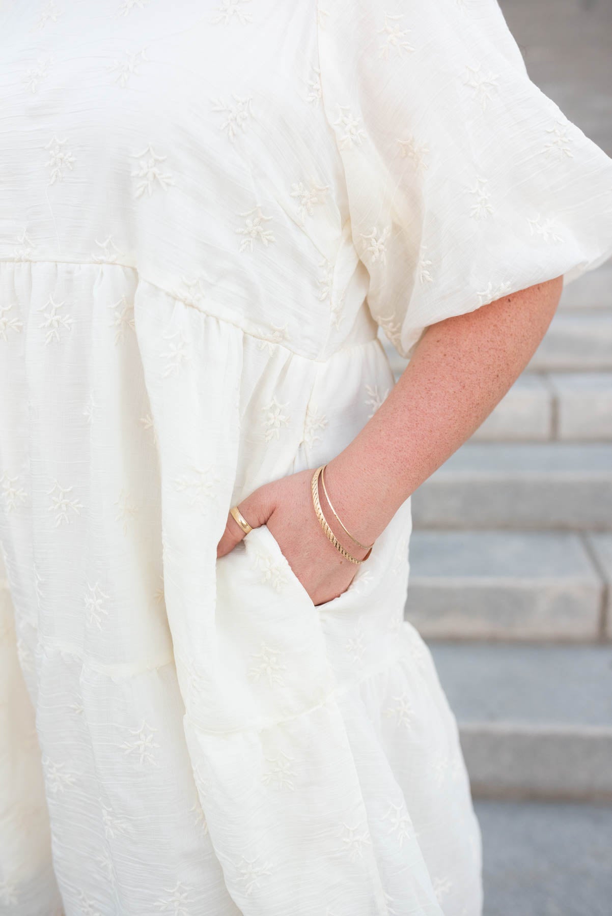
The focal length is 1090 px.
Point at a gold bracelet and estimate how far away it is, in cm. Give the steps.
Position in the image: (324, 522)
Edges: (312, 475), (352, 563)
Apparent span = √((352 − 312)² + (563 − 475)²) = 97 px
Actual span ≈ 6.4 cm
Distance from the camera = focal length × actual span ÷ apparent span = 1090 × 6.4 ÷ 97 = 71.9 cm
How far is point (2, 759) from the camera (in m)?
0.862
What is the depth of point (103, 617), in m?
0.730
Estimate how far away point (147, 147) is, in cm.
66.2
